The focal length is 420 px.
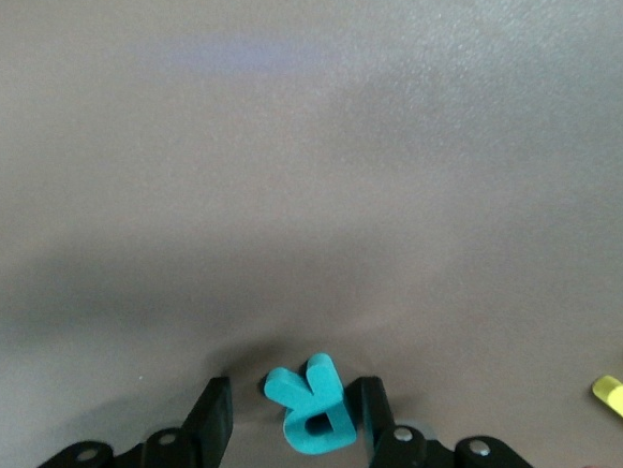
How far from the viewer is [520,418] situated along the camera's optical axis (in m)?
0.150

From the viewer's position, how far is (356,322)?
149 mm

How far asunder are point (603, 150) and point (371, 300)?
92mm

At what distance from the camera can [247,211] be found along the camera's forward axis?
145 millimetres

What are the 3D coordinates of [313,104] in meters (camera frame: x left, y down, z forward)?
(-0.001, -0.042, 0.137)

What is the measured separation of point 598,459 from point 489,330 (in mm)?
68

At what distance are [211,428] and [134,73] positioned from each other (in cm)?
11.8

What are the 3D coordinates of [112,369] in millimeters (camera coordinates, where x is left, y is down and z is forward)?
(76, 52, 158)

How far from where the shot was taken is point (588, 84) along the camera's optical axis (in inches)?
5.14

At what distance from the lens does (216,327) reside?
15.2 cm

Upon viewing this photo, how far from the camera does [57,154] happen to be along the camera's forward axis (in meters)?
0.145

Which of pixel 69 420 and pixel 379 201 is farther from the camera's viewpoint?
pixel 69 420

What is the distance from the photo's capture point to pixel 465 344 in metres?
0.147

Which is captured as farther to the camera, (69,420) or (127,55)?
(69,420)

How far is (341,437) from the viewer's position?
5.80 inches

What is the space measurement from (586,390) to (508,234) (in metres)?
0.066

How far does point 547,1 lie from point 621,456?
0.164 m

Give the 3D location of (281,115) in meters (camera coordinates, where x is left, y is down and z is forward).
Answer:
(0.010, -0.039, 0.139)

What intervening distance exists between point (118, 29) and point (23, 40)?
3.2cm

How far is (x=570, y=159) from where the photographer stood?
0.135 meters
